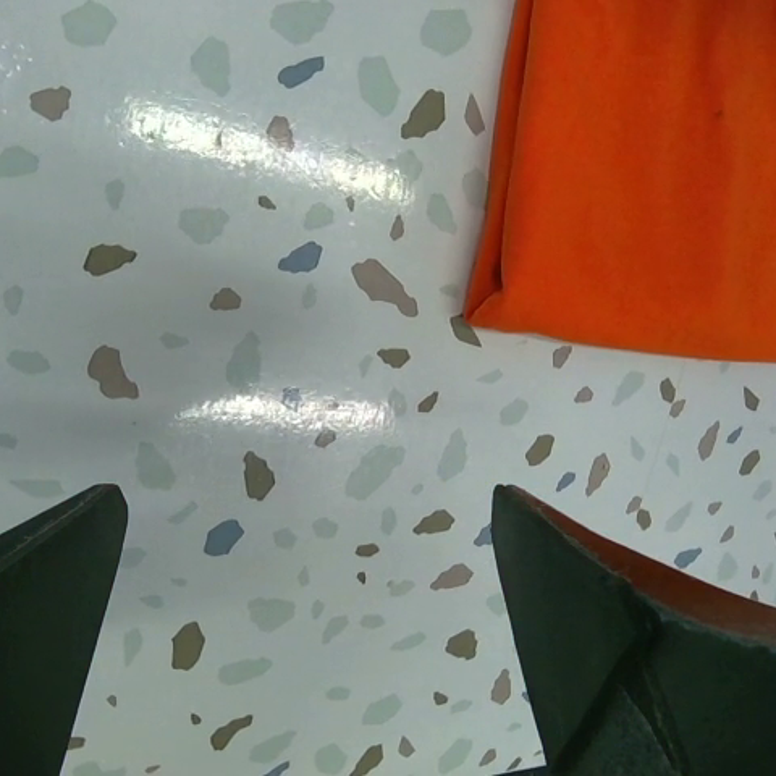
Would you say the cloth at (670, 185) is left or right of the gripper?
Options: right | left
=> right
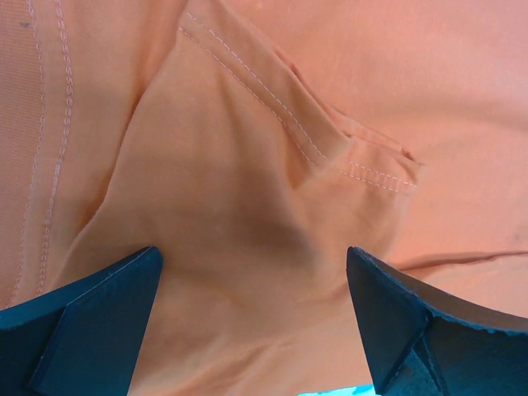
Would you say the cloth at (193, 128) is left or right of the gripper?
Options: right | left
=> left
